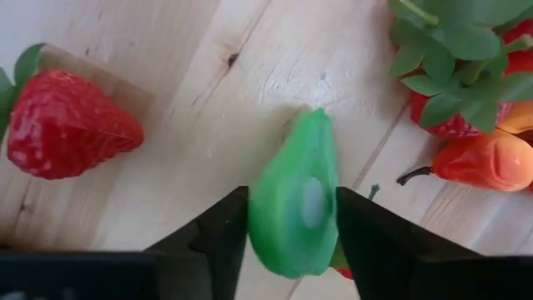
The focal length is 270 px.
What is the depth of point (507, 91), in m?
0.087
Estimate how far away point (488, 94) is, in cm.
9.0
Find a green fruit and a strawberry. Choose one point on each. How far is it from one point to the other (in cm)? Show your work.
Green fruit: at (296, 200), depth ≈ 9.0 cm
Strawberry: at (67, 125), depth ≈ 7.1 cm
Gap across the image ≈ 6.7 cm
Depth gap = 9.0 − 7.1 = 1.9 cm
Straight-line distance = √(gap across the image² + depth gap²) = √(6.7² + 1.9²) = 7.0 cm
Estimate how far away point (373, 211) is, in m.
0.081
